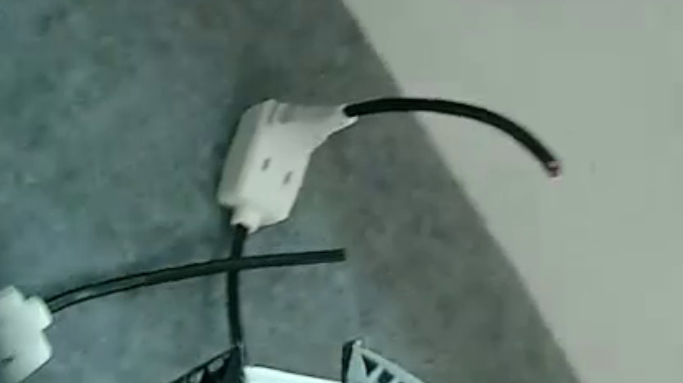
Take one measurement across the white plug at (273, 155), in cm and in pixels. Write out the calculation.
True size ≈ 3.6 cm
Edges: (237, 129), (303, 176)
Size in pixels = √((303 - 237)² + (176 - 129)²) = 81 px
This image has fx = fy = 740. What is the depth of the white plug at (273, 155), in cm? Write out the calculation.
Depth = focal length · true size / size in pixels = 740 · 3.6 / 81 = 32.9 cm
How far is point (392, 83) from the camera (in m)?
0.432
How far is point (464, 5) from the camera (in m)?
0.378
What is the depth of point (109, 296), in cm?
28.4
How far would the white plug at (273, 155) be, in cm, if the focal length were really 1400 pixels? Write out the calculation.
Depth = focal length · true size / size in pixels = 1400 · 3.6 / 81 = 62.2 cm
